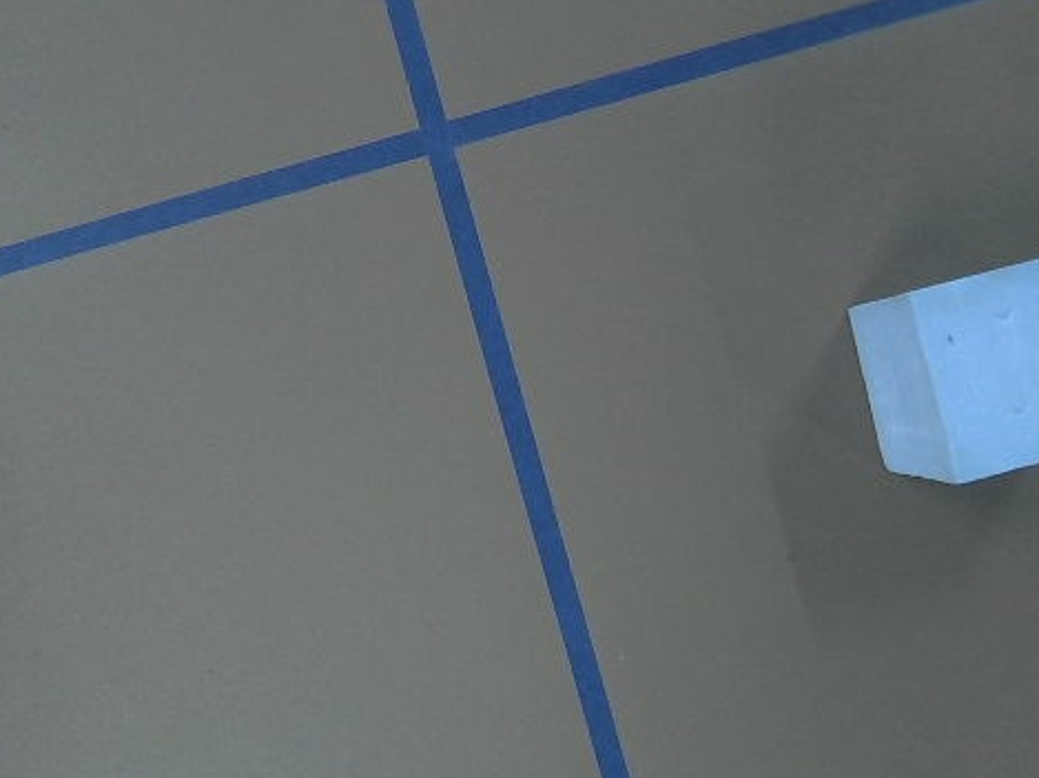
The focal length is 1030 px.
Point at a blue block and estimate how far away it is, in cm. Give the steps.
Location: (993, 373)
Endpoints: (970, 278), (1017, 465)
Apparent size = sqrt((1017 - 970)^2 + (465 - 278)^2) = 193 px
Actual size ≈ 5.9 cm
Distance from the camera = focal length * actual size / apparent size = 1030 * 5.9 / 193 = 31.5 cm
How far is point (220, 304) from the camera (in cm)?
37.9
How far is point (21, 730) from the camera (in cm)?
38.5
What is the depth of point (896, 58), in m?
0.37
